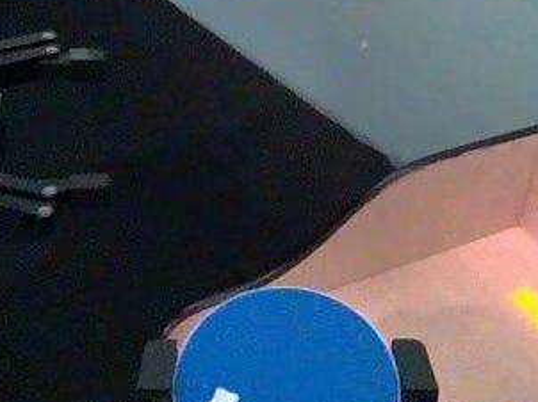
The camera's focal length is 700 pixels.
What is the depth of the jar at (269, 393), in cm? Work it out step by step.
Actual span ≈ 4.6 cm
Edges: (173, 393), (399, 393)
Span in the image = 399 - 173 = 226 px
Depth = focal length × actual span / span in the image = 700 × 4.6 / 226 = 14.2 cm
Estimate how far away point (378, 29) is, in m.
0.505
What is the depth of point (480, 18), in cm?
42.1
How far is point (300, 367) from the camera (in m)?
0.146
